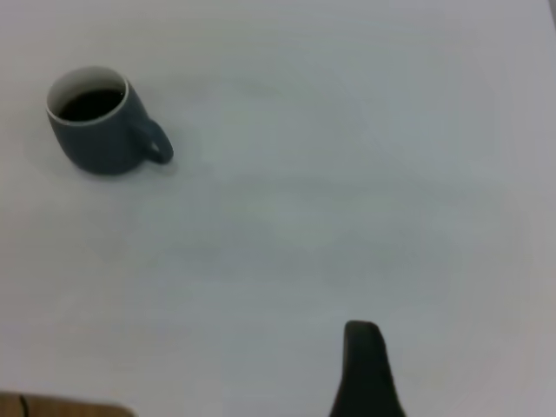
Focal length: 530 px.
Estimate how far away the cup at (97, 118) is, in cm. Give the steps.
True size ≈ 11.3 cm
Edges: (67, 74), (132, 169)
Size in the image = √((132 − 67)² + (169 − 74)²) = 115 px
Distance = focal length × true size / size in the image = 530 × 11.3 / 115 = 52.1 cm
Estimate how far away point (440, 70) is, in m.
0.649
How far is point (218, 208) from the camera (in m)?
0.548
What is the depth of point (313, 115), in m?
0.613
